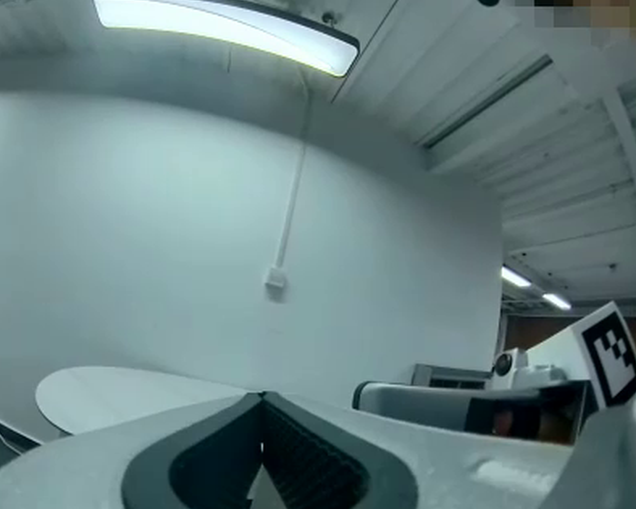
| point x=304, y=118 distance to camera (metres) | 1.42 |
| nearer the camera, point x=210, y=270 or point x=494, y=252 | point x=210, y=270 |
| depth order point x=325, y=206 vs point x=191, y=215 - farther | point x=325, y=206 |
| point x=173, y=110 distance to camera (metres) | 1.13 |
| point x=435, y=193 range from camera (metres) | 1.72 |
| line length point x=191, y=215 to point x=304, y=118 (metres) | 0.91 |
